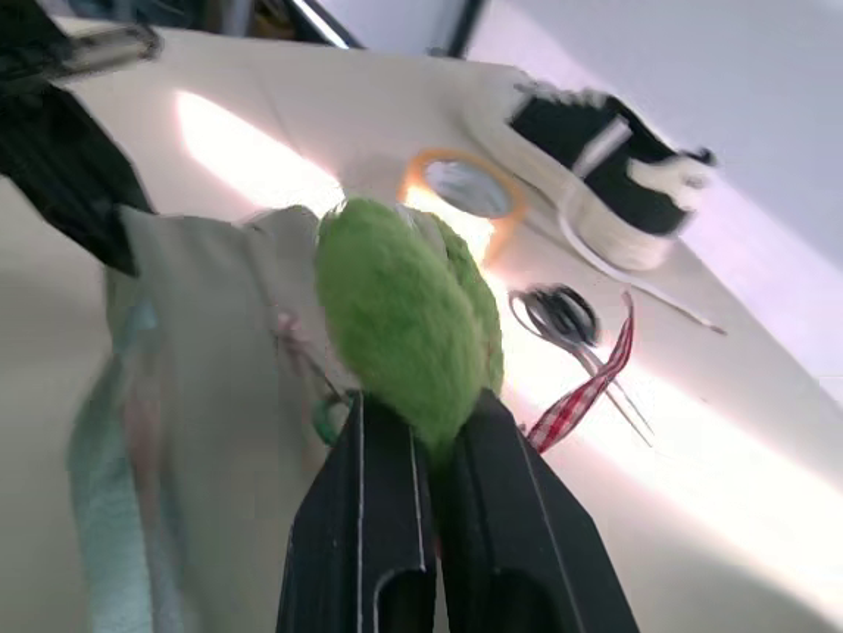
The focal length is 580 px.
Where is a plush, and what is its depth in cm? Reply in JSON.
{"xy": [409, 308], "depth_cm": 7.4}
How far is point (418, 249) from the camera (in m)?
0.079
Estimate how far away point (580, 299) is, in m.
0.488
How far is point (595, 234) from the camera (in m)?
0.546
